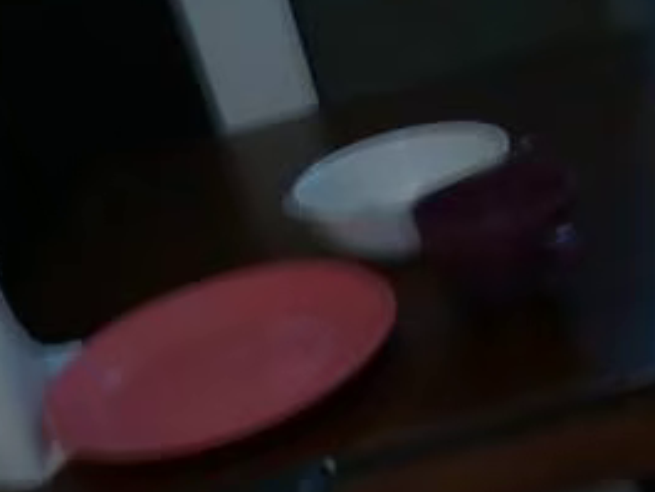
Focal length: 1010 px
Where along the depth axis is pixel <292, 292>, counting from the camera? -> Its depth is about 68.7 centimeters.
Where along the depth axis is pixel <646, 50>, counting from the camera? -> Its depth is about 102.3 centimeters.
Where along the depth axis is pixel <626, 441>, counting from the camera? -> Its depth is about 48.4 centimeters.
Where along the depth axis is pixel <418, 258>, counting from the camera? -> Its depth is about 72.7 centimeters.
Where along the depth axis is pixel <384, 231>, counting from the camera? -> Its depth is about 70.6 centimeters.
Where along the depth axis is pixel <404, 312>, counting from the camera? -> Its depth is about 65.3 centimeters.
